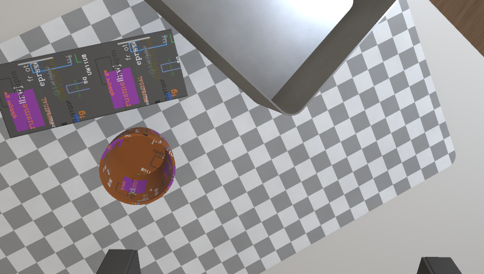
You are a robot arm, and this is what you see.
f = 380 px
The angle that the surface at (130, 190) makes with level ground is 87°.
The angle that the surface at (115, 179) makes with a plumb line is 4°.
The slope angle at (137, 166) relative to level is 0°.
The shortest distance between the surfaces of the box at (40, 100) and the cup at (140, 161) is 0.019 m.
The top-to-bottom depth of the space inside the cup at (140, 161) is 0.063 m.
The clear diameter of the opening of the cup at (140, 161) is 0.055 m.
